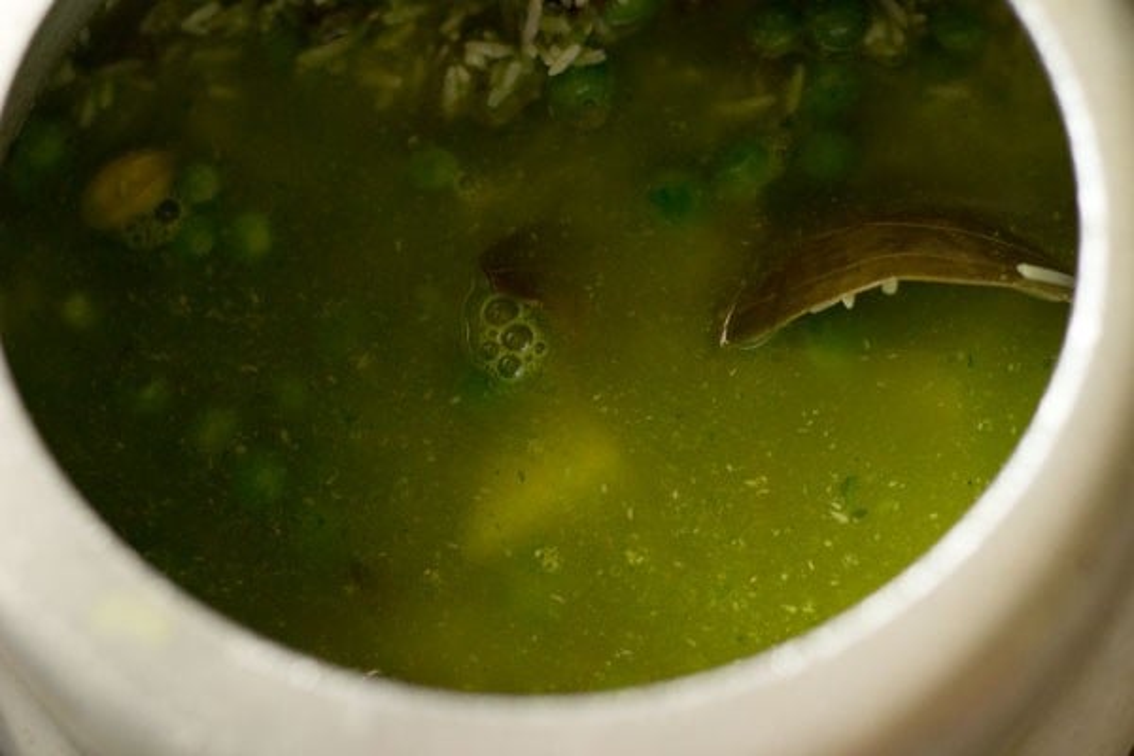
The length of the yellow piece of vegetable at column 127, row 189 is what? Reply in plain English.

At its longest, the yellow piece of vegetable at column 127, row 189 measures roughly 0.7 in.

How wide is the yellow piece of vegetable at column 127, row 189, for grasping purposes? Reply in plain English.

The width across the yellow piece of vegetable at column 127, row 189 works out to 0.4 in.

Ignore everything else; how wide is the bubble cluster at column 505, row 337? Reply in plain English.

The bubble cluster at column 505, row 337 is approximately 0.5 in in width.

